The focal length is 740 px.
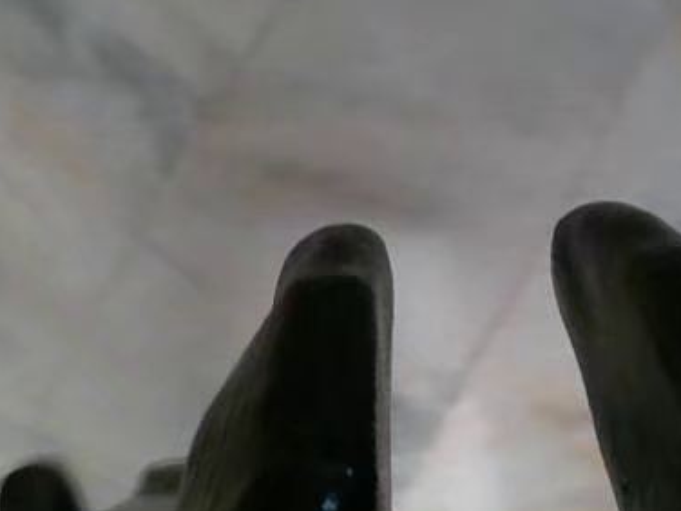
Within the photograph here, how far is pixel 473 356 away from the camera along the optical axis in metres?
0.644

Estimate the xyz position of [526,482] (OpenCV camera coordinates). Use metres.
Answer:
(0.164, 0.202, 0.629)

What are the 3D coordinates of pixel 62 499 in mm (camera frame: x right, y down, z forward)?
(-204, 180, 548)

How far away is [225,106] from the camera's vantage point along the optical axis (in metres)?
0.683

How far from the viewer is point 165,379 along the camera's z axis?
65.6 centimetres

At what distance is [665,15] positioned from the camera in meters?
0.692

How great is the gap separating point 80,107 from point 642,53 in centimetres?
52.9

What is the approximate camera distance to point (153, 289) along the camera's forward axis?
66.5cm

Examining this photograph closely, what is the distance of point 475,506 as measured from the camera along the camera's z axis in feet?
2.065

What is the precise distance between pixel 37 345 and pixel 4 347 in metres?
0.029

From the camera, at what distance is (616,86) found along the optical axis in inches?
26.38

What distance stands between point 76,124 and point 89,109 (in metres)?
0.018

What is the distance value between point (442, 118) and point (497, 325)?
196mm

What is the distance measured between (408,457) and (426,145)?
0.922 ft

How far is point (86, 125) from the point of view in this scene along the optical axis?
0.689 m

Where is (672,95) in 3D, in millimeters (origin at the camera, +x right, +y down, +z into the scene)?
(315, -152, 669)

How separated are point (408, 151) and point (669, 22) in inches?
11.45

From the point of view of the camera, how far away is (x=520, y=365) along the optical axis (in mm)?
641
